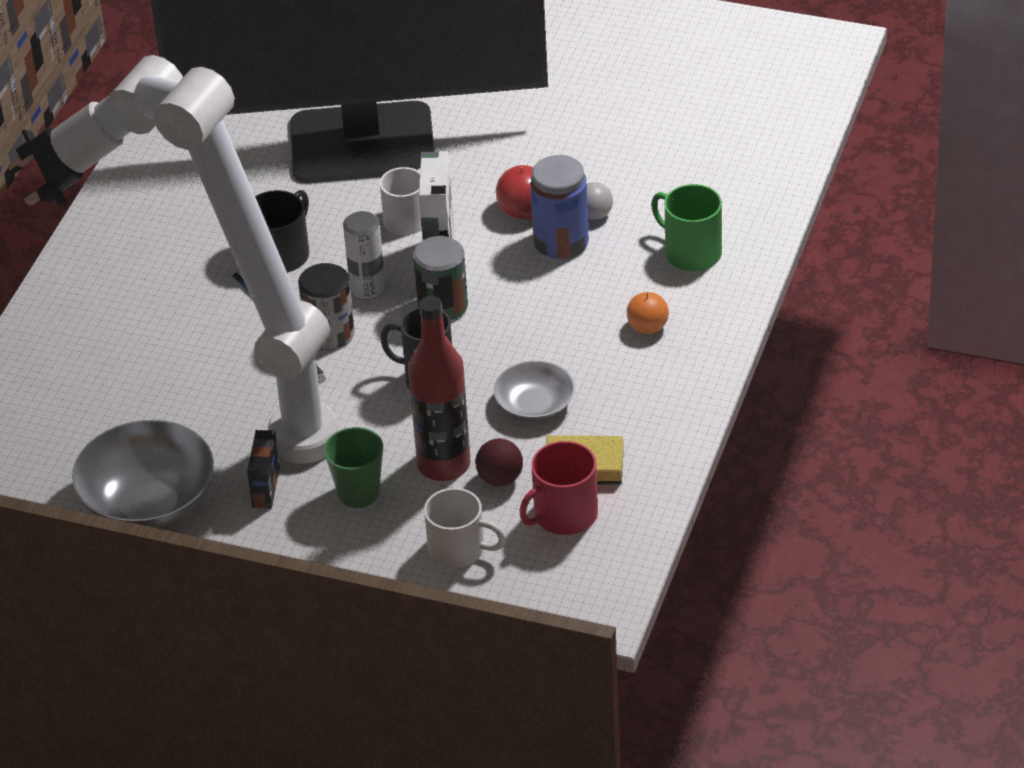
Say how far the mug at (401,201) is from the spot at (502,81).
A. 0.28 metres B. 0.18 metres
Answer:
A.
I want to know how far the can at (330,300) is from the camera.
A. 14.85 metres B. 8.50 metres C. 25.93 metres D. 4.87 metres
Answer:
D.
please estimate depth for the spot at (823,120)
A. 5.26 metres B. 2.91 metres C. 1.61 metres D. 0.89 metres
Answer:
A.
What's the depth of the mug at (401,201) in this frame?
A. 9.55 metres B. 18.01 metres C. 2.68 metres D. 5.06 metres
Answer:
D.
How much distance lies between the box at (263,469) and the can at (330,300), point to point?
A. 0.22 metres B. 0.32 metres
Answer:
B.
